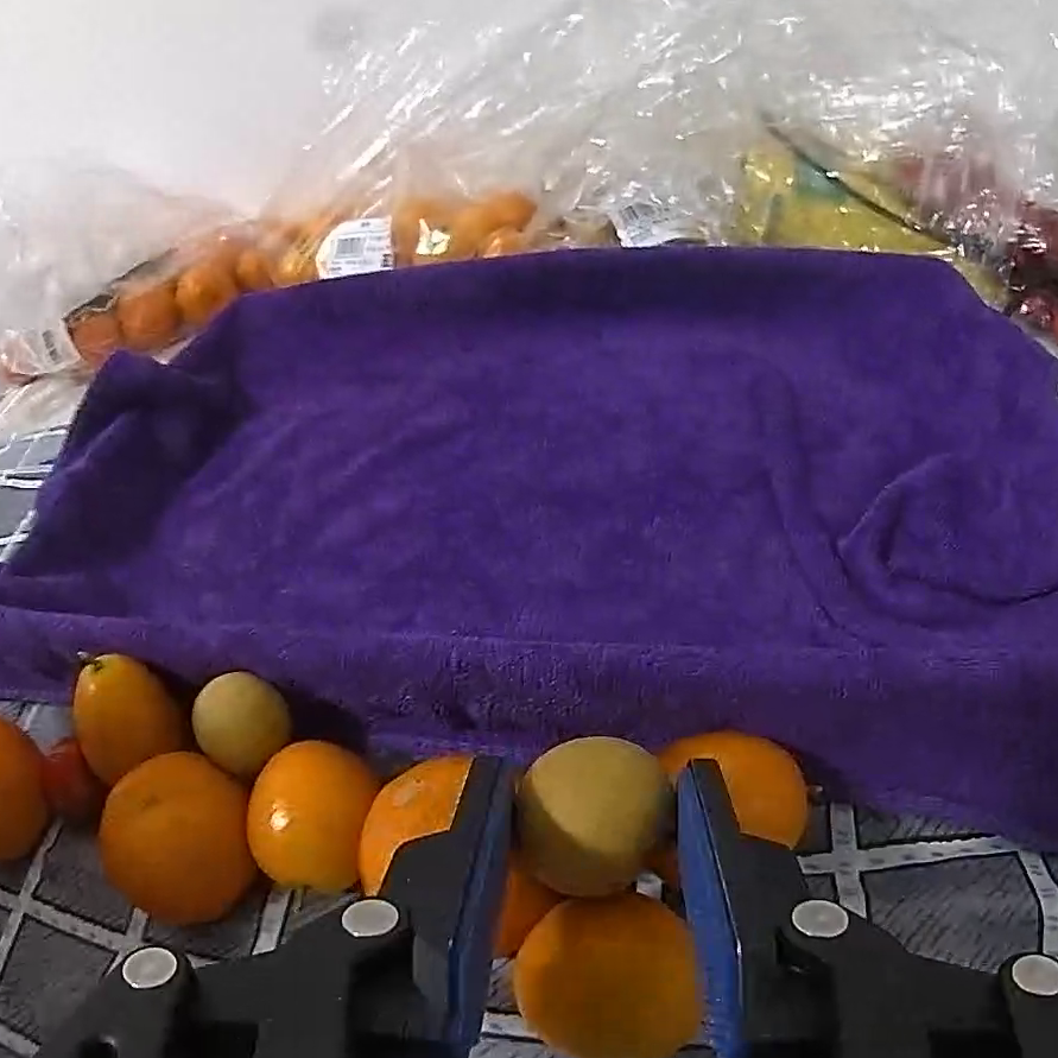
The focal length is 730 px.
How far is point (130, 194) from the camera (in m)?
0.30
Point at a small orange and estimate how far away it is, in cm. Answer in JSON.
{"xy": [608, 975], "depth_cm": 11.0}
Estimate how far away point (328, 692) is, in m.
0.16
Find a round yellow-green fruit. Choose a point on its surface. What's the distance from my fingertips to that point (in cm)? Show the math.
Where the fingertips would meet: pixel (600, 798), depth ≈ 12.9 cm
Round yellow-green fruit: pixel (594, 817), depth ≈ 11.4 cm
Ahead = object depth − fingertip depth = 11.4 − 12.9 = -1.5 cm
Right of the fingertips ≈ -0.1 cm
Down from the fingertips ≈ -0.1 cm
Distance = √(ahead² + right² + down²) = √((-1.5)² + (-0.1)² + (-0.1)²) = 1.5 cm
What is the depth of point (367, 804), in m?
0.14
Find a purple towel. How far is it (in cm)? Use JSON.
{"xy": [582, 500], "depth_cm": 22.3}
